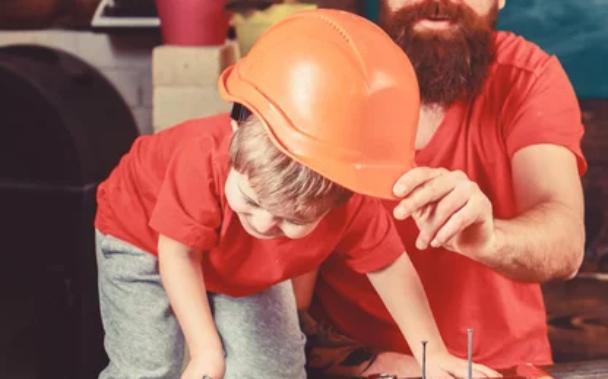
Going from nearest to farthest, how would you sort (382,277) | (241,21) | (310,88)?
(310,88)
(382,277)
(241,21)

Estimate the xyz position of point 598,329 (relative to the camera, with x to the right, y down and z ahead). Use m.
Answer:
(0.86, 0.41, 4.34)

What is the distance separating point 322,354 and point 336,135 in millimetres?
1165

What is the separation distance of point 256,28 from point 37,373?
1152mm

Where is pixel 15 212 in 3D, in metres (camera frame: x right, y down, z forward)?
(-0.75, 0.06, 3.89)

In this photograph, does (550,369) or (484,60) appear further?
(484,60)

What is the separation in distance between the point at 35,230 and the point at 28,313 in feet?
2.09

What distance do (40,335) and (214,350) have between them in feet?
5.21

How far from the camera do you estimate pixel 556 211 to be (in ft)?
9.45

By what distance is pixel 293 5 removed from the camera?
4.21 metres

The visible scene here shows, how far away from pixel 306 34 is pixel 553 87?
3.36 feet

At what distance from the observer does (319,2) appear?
4.44 m

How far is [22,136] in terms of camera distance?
387cm

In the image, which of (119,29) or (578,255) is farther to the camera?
(119,29)

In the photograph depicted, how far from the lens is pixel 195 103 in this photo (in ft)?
13.3

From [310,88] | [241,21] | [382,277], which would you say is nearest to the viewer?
[310,88]

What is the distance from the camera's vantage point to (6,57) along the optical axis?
3939 millimetres

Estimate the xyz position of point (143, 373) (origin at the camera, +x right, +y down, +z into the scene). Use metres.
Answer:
(-0.31, 0.36, 2.93)

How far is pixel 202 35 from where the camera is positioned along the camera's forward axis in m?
4.05

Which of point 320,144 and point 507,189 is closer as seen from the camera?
point 320,144

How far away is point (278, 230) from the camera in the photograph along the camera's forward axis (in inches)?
93.8

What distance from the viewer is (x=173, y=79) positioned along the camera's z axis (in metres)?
4.06

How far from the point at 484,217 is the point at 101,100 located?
6.38ft
